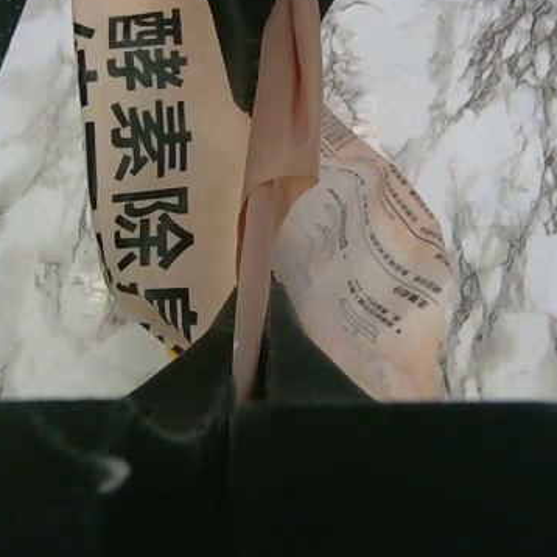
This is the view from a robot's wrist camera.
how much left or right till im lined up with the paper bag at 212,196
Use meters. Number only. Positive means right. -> -0.015
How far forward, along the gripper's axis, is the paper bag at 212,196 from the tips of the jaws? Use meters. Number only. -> 0.033
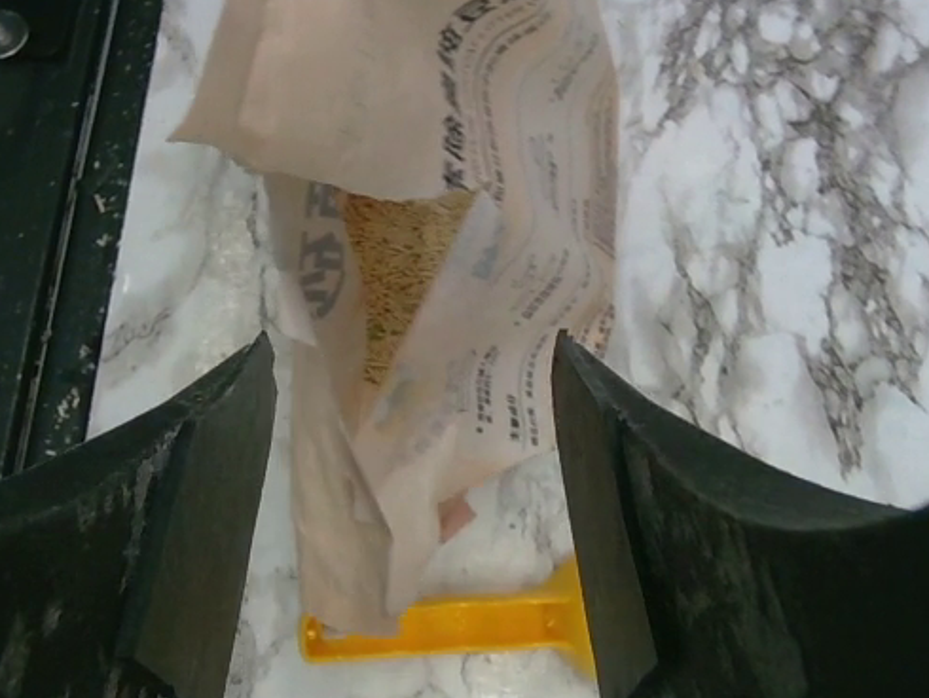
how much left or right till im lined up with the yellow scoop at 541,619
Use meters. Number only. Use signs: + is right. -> 0.050
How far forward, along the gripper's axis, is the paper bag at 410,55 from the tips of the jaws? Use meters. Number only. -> 0.062
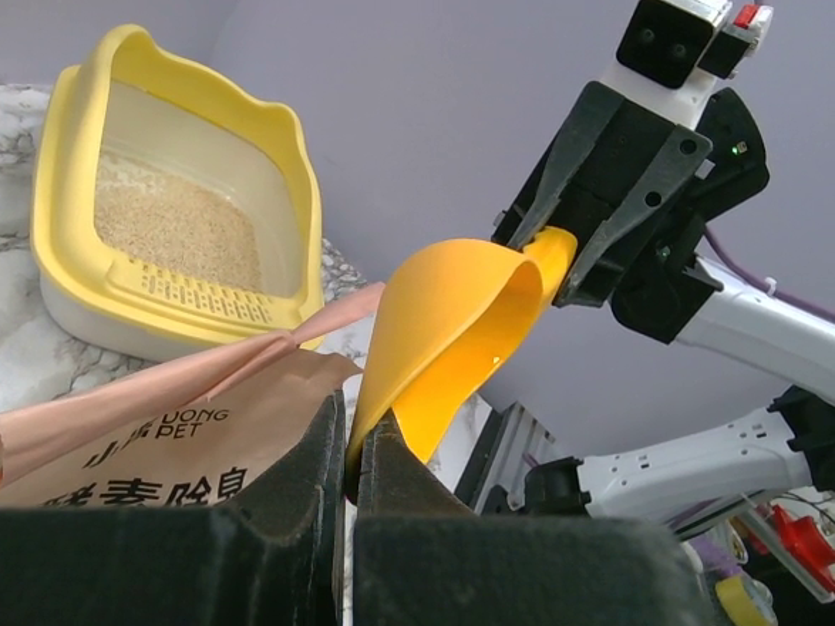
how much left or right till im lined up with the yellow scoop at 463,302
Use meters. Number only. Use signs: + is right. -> 0.027
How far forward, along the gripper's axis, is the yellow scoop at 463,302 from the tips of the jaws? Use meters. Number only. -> 0.020
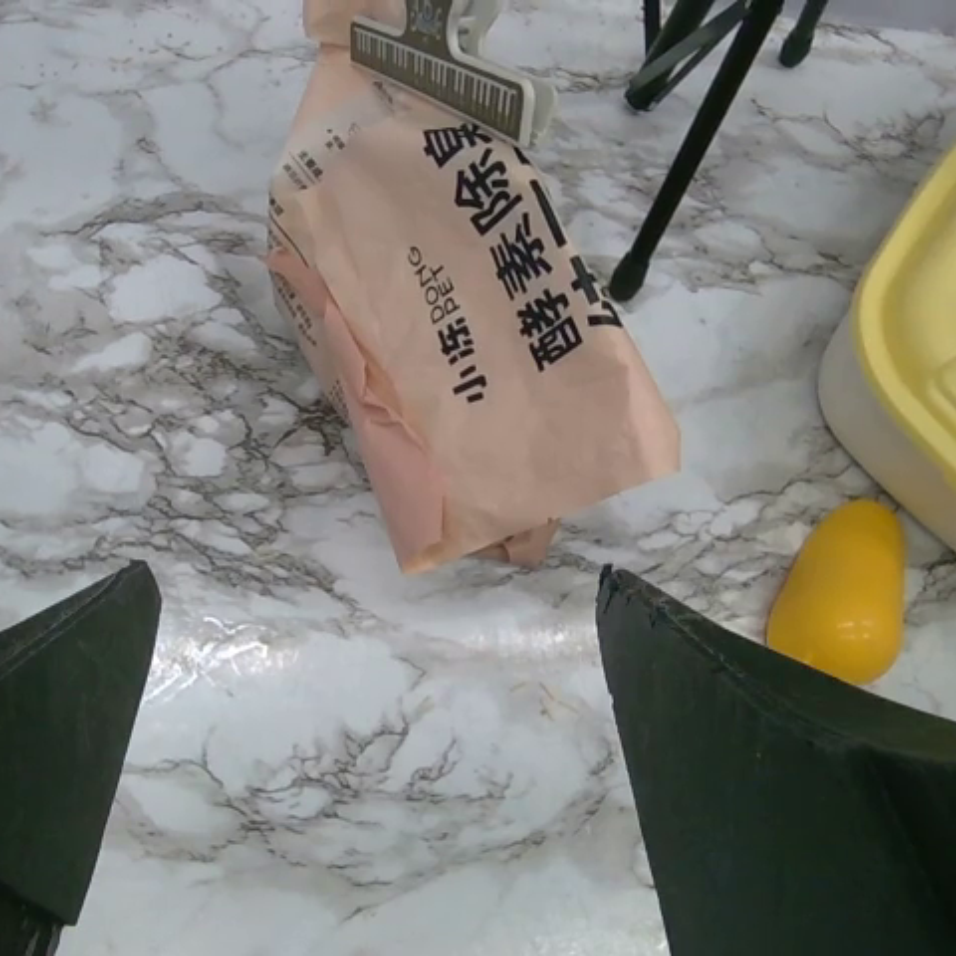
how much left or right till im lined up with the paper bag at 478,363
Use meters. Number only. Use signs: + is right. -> 0.032
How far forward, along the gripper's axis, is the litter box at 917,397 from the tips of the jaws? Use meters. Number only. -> 0.190
